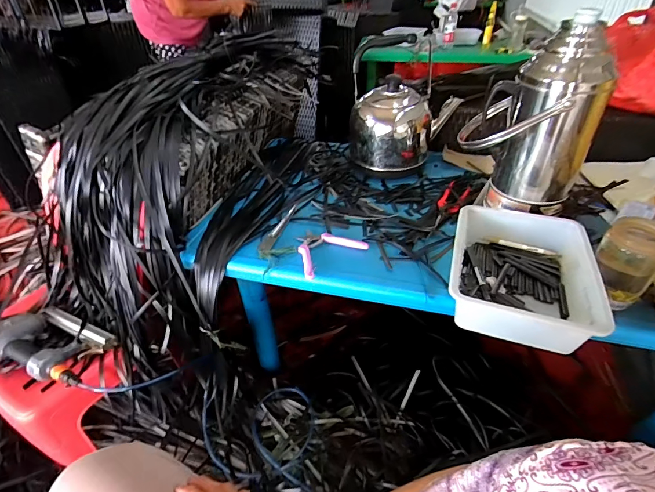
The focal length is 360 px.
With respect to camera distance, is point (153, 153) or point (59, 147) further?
point (59, 147)

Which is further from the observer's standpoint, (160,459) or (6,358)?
(6,358)

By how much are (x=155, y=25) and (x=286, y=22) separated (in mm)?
639

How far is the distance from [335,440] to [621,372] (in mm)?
825

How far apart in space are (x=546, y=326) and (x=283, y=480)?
624 millimetres

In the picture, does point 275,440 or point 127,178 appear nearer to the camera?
point 127,178

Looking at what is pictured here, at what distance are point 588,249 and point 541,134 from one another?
0.744 feet

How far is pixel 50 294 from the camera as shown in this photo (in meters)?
0.833

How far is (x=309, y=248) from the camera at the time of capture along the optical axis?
2.359ft

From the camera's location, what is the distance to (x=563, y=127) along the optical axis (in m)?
0.647

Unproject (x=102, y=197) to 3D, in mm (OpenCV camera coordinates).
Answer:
(-419, -90, 677)

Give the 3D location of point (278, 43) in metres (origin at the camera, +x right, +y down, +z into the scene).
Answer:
(-0.141, -0.586, 1.054)

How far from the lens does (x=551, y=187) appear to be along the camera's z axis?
2.377 ft

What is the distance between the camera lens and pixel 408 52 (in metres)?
2.248

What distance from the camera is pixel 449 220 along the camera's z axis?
781 millimetres

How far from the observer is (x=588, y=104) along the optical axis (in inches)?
24.00

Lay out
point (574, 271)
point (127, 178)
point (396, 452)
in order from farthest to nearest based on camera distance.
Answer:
point (396, 452) > point (127, 178) > point (574, 271)

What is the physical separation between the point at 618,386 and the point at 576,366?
0.101 m

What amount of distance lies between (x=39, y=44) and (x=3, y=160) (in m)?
0.510

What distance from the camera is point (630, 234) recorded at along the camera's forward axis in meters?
0.526

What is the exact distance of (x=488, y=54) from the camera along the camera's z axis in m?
2.291

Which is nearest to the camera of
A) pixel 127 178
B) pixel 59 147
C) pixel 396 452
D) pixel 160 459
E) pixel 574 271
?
pixel 160 459

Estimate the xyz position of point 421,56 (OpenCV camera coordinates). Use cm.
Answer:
(62.3, -125.7, 242.0)
